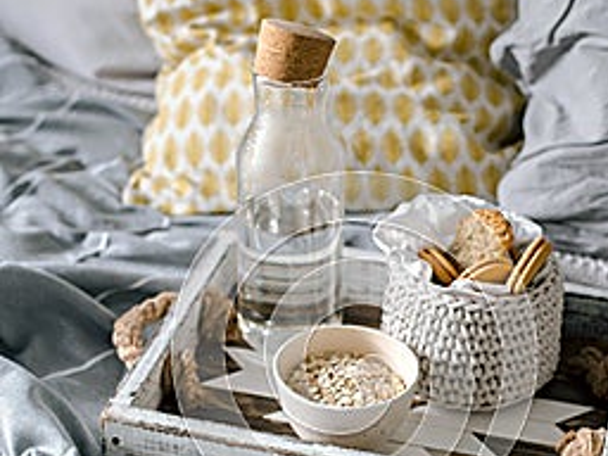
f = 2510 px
To fit around the cork stopper, the fingers should spread 0.06 meters.
A string stretched from the glass milk bottle at (288, 191) to the white crochet basket at (469, 314) would measure 0.24 meters.
In the real world, the longest dimension of the glass milk bottle is about 0.28 meters.
The estimated width of the white crochet basket is 0.13 meters.
The breadth of the white ceramic bowl is about 0.11 meters.
The true width of the glass milk bottle is 0.09 meters.
The scene depth at the white ceramic bowl is 1.97 meters.
The distance between the lens and the glass milk bottle is 2.16 meters.
